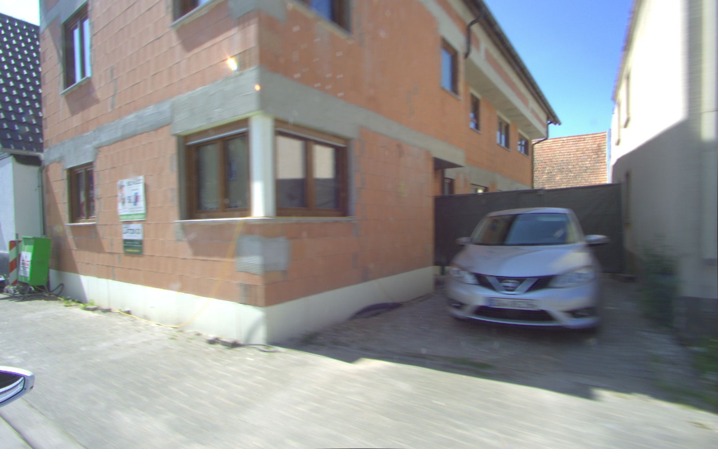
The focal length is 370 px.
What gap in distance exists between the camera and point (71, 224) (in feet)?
26.0

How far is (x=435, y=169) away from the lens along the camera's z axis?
10099 mm

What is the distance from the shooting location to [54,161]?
8620mm

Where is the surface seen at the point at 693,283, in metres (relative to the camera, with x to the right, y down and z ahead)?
(3.69, 0.56, 4.06)

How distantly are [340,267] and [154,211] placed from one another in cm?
309

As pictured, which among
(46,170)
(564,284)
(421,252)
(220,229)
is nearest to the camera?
(564,284)

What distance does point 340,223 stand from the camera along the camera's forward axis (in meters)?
5.61

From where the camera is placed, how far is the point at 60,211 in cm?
843

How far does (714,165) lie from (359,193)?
4.30 meters

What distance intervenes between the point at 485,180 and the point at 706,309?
10240mm

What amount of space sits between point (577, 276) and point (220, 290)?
4.37 metres

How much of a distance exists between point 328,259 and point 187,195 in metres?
2.31

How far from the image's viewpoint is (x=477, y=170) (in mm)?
13070

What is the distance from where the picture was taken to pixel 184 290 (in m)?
5.40

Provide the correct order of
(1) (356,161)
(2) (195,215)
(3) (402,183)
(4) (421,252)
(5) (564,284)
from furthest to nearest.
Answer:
(4) (421,252)
(3) (402,183)
(1) (356,161)
(2) (195,215)
(5) (564,284)

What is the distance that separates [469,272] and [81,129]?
8112 millimetres

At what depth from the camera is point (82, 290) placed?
307 inches

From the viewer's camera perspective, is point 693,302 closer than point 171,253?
Yes

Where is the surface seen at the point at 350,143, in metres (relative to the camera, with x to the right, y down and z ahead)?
(-0.15, -1.35, 5.89)

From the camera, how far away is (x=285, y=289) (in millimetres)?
4663

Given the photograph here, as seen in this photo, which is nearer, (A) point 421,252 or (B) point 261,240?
(B) point 261,240

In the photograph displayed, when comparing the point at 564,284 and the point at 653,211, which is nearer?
the point at 564,284

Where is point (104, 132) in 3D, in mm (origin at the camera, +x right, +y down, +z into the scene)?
(-4806, -1790, 6910)
